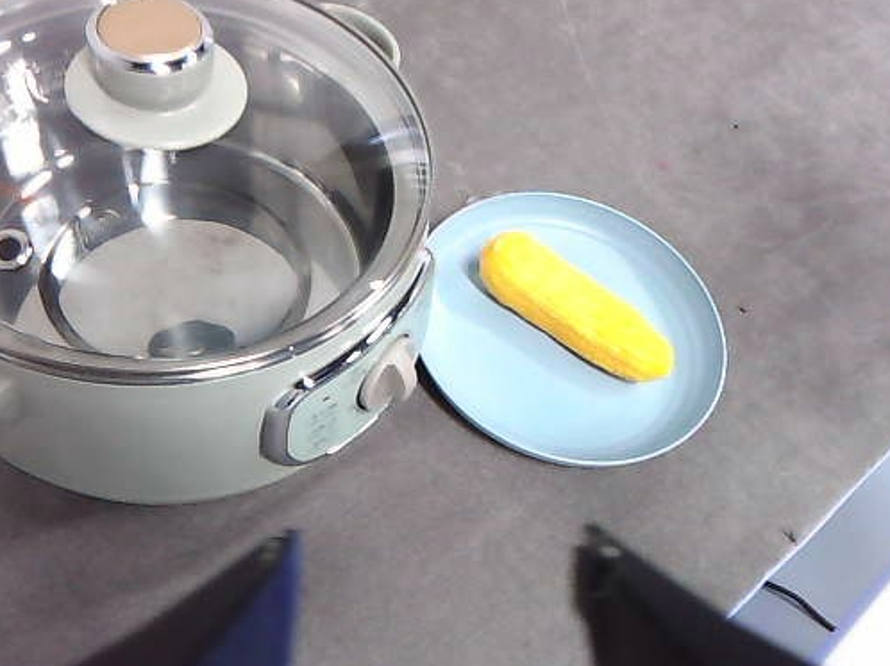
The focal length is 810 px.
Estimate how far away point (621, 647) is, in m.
0.11
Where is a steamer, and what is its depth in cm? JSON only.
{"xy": [158, 418], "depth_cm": 32.0}
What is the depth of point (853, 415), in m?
0.52
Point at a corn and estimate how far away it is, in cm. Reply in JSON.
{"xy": [574, 306], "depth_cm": 48.9}
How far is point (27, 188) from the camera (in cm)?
39.1
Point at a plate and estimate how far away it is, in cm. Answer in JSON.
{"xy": [517, 381], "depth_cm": 48.3}
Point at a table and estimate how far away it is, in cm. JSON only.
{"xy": [746, 122], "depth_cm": 64.8}
